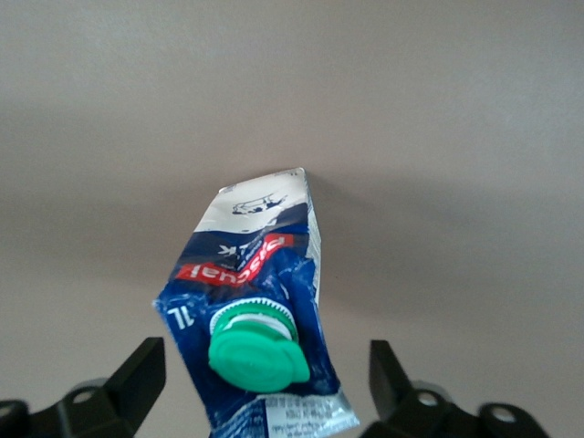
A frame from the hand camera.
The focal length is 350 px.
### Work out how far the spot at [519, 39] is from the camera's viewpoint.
Approx. 0.271 m

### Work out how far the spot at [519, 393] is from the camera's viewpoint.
Approx. 0.379 m

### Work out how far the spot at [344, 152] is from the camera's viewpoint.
Approx. 0.294 m

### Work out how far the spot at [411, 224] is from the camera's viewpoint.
Approx. 0.316 m

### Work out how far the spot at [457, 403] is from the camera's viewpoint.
Approx. 0.381 m

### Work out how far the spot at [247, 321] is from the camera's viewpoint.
Approx. 0.120 m

